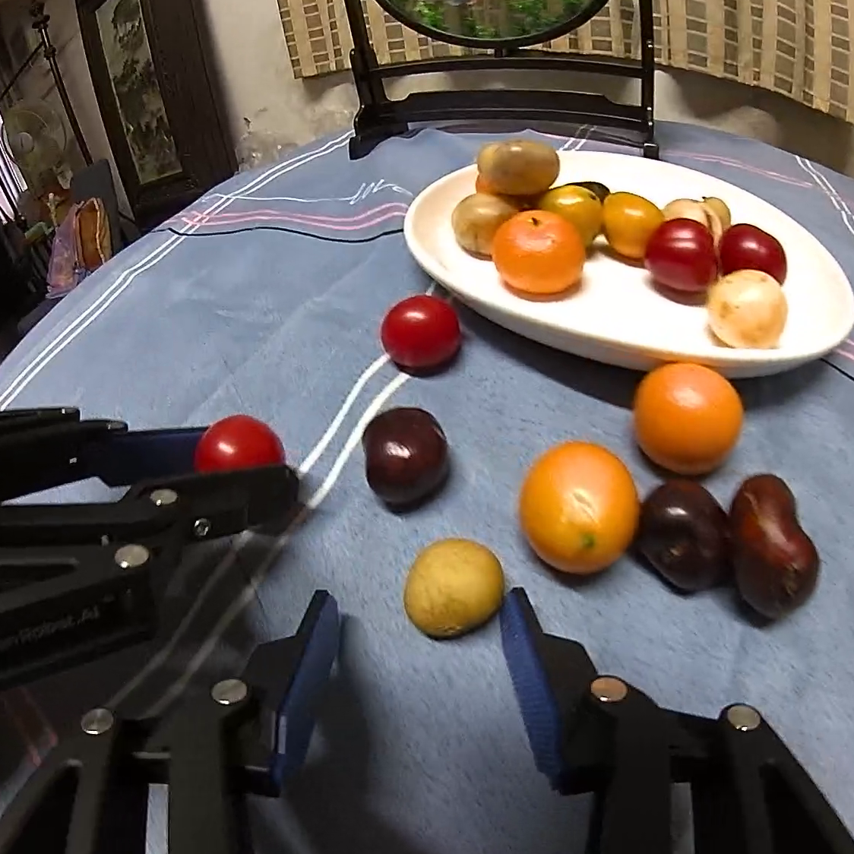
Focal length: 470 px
Query: Looking at the gripper camera image, is the red tomato at x=420, y=329 narrower than 2 cm?
A: No
B: Yes
Result: A
Query: So in this shot, is the red fruit at x=682, y=260 right or left of the tan round fruit at x=479, y=216?
A: left
B: right
Result: B
Query: Toward which side of the frame must the red tomato at x=420, y=329 be moved to get to the red fruit at x=682, y=260? Select left or right.
A: right
B: left
Result: A
